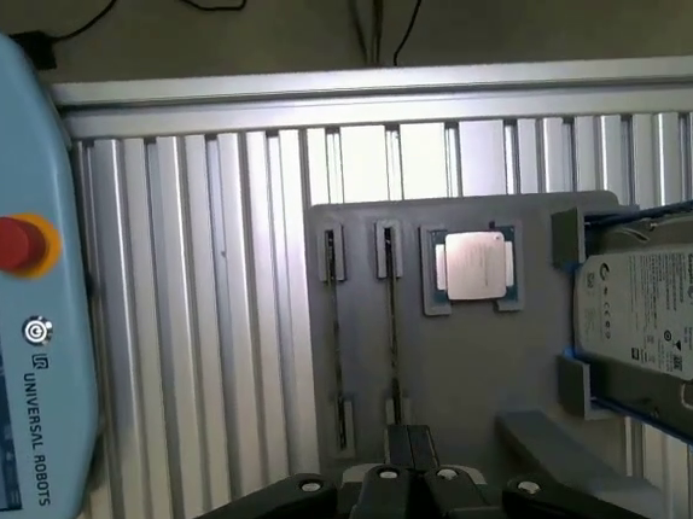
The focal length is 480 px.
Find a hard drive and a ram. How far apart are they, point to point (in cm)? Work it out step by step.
Hard drive: at (662, 314), depth ≈ 22.2 cm
Ram: at (395, 344), depth ≈ 30.9 cm
Difference in the image plane ≈ 12.4 cm
Depth difference = 30.9 - 22.2 = 8.7 cm
Straight-line distance = sqrt(difference in the image plane^2 + depth difference^2) = sqrt(12.4^2 + 8.7^2) = 15.1 cm
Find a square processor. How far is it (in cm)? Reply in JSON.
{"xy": [475, 267], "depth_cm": 29.9}
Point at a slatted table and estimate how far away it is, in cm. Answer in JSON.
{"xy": [228, 303], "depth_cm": 32.0}
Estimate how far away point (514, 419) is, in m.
0.30
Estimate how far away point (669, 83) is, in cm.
32.5
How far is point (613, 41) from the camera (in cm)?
112.4
